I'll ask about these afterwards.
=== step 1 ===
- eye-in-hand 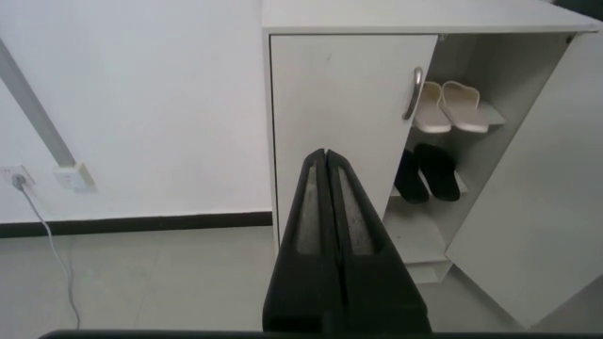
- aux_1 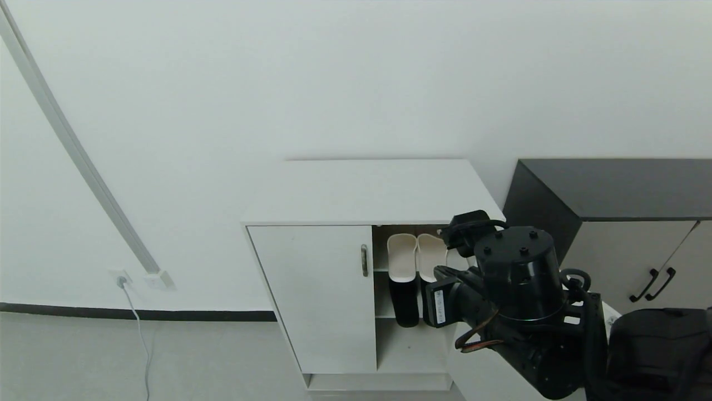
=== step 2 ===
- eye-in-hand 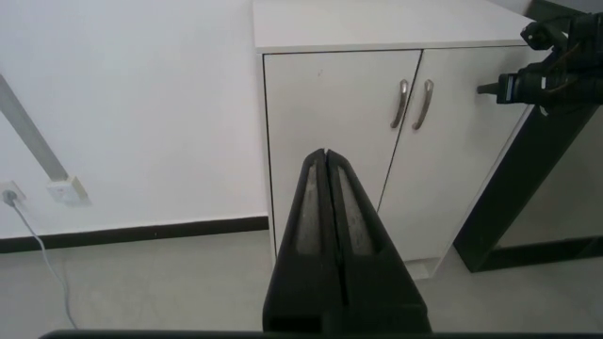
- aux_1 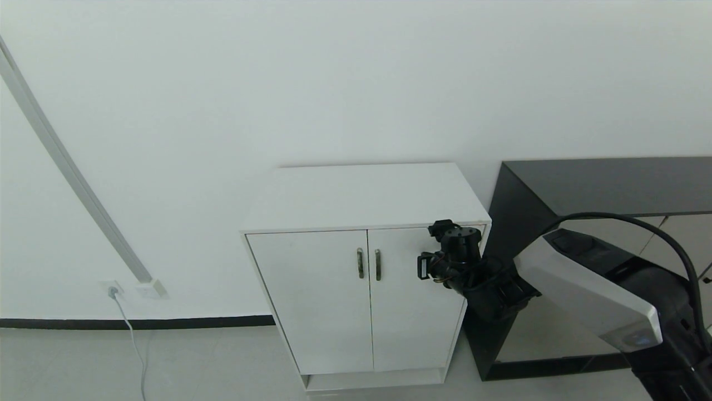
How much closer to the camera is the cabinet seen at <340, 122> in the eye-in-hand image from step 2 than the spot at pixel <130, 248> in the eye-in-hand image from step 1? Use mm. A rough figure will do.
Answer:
520 mm
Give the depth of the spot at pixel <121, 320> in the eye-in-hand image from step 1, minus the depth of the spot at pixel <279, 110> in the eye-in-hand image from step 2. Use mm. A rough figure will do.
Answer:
408 mm
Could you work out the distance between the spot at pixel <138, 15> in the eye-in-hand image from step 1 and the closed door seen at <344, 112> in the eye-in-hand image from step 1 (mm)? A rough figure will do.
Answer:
~513 mm
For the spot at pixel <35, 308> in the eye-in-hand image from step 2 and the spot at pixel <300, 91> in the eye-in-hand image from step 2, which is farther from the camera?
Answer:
The spot at pixel <35, 308> in the eye-in-hand image from step 2
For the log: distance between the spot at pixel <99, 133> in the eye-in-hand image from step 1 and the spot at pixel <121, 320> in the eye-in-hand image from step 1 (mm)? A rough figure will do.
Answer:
~556 mm
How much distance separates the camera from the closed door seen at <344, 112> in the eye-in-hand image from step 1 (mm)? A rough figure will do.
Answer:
~528 mm
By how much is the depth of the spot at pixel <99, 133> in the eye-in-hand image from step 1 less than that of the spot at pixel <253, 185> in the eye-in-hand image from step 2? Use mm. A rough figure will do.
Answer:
186 mm
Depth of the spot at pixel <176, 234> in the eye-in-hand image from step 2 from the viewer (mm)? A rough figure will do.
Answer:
~1126 mm
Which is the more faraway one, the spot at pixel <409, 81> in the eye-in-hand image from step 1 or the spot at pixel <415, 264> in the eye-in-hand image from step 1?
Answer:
The spot at pixel <415, 264> in the eye-in-hand image from step 1
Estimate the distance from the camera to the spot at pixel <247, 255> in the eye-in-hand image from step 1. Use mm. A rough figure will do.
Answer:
~1068 mm
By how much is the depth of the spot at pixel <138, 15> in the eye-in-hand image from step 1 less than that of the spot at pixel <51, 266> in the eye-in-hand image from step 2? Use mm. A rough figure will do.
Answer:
374 mm
